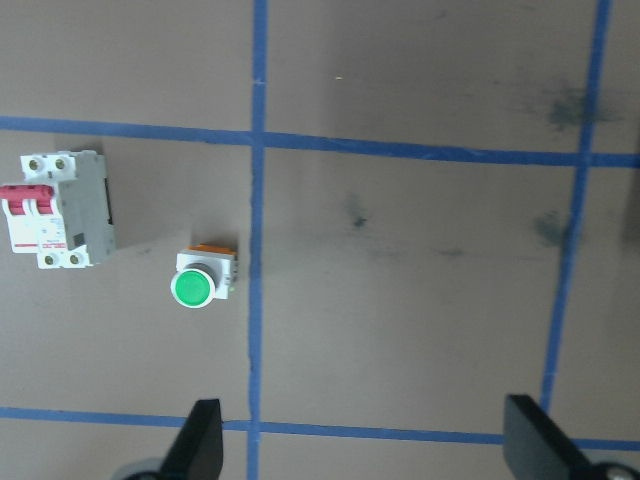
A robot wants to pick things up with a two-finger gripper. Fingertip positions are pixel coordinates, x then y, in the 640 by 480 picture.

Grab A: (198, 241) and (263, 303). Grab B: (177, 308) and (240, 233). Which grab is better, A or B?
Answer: B

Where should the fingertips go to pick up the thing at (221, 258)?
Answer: [[159, 264], [250, 283]]

